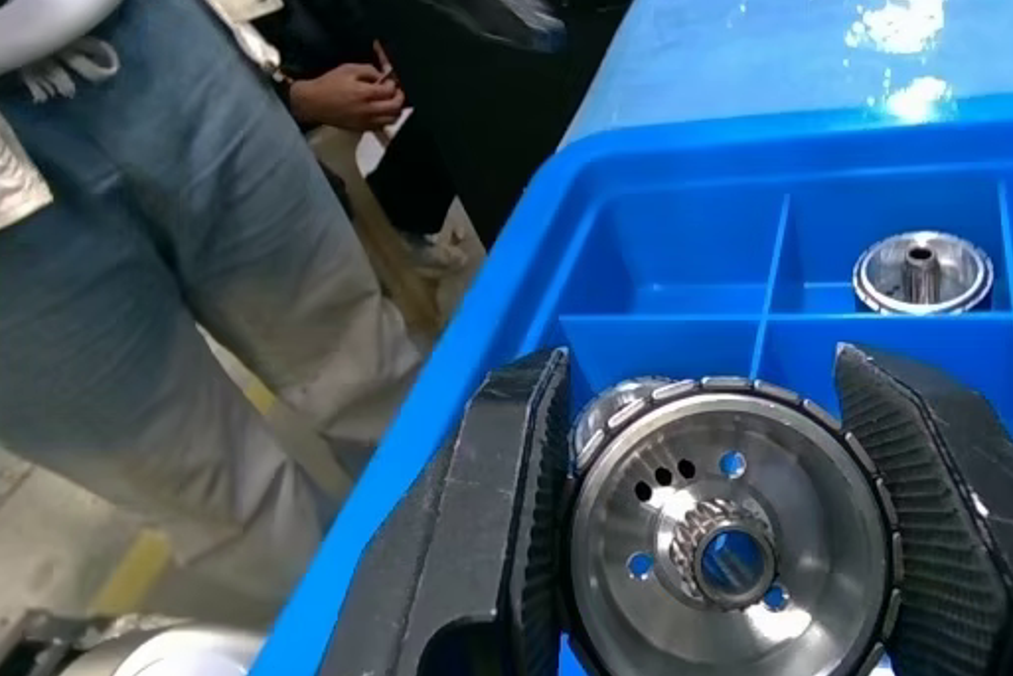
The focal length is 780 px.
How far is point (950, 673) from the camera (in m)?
0.067
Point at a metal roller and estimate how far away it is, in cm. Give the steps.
Pixel: (733, 530)
Opposite edges: (569, 561), (899, 561)
Size in the image = 899 - 569 = 330 px
Actual size ≈ 3.3 cm
Depth = focal length × actual size / size in the image = 780 × 3.3 / 330 = 7.8 cm
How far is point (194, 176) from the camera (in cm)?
66.9
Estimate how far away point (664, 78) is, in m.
0.365
